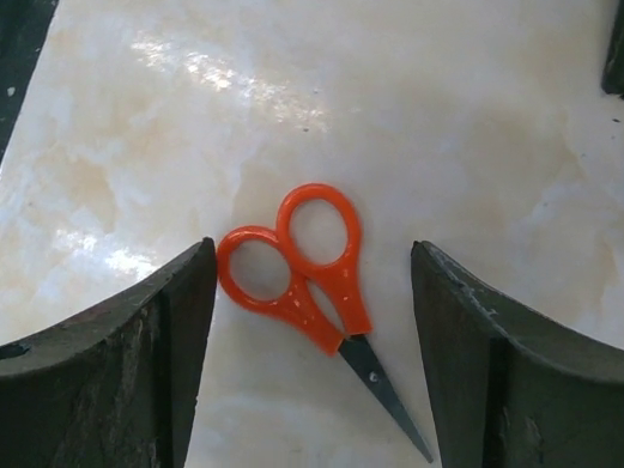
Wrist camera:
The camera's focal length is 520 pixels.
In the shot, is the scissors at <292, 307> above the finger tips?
no
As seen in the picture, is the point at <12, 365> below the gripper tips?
yes
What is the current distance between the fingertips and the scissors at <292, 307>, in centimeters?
approximately 1.8 cm
